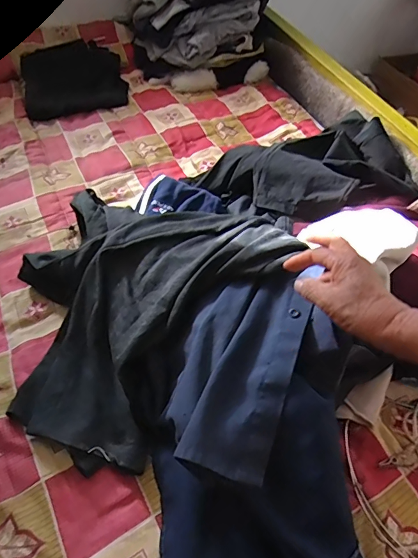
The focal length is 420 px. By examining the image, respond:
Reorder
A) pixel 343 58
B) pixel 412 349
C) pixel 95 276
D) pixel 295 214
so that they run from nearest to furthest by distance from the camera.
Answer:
pixel 412 349 < pixel 95 276 < pixel 295 214 < pixel 343 58

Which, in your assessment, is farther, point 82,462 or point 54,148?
point 54,148

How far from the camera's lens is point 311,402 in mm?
471

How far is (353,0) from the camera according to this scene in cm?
139.5

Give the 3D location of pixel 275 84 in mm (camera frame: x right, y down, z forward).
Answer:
(180, -524, 1140)

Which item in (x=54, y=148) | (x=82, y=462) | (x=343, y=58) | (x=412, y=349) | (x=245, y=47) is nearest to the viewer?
(x=412, y=349)

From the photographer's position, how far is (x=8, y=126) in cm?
98.2

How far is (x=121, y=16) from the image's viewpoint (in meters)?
1.152

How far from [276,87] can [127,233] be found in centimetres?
73.2

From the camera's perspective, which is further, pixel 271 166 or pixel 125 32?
pixel 125 32

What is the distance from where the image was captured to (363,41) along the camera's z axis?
4.912 ft

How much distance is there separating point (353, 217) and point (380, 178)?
0.194m

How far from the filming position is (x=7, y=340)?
2.114 ft

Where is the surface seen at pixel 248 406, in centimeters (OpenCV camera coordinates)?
(4.5, 14.2, 47.2)

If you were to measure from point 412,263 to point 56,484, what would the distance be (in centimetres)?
55.1

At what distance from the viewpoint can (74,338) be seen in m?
0.596

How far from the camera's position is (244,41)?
1092mm

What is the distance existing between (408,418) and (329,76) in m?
0.770

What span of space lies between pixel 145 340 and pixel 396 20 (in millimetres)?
1492

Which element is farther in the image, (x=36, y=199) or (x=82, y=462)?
(x=36, y=199)

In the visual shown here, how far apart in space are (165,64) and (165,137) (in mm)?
277

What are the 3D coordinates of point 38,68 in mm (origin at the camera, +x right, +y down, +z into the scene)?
(-430, -530, 1066)

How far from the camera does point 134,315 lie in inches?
22.96
